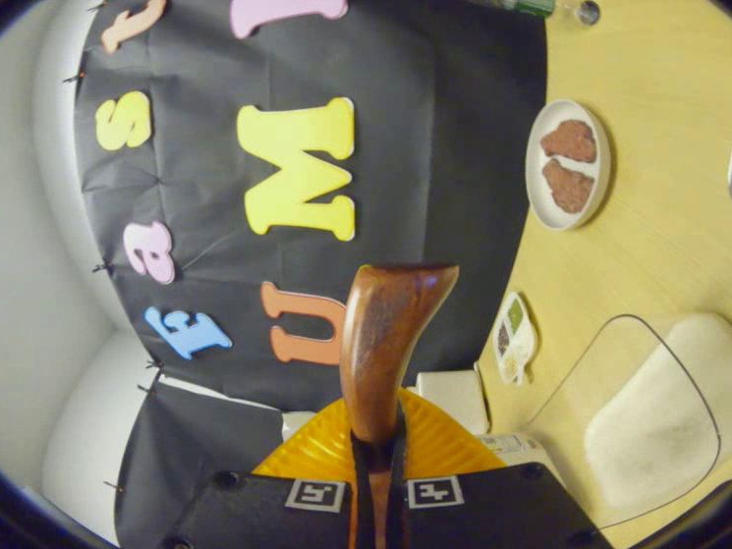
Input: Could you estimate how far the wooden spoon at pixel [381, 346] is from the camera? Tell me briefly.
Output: That's 8.2 cm.
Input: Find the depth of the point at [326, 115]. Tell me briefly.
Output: It's roughly 57.4 cm from the lens.
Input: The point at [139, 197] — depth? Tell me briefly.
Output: 74.6 cm, roughly.
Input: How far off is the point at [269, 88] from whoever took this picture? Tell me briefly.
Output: Estimated at 55.1 cm.
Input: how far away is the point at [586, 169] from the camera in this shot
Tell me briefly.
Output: Close to 32.4 cm.
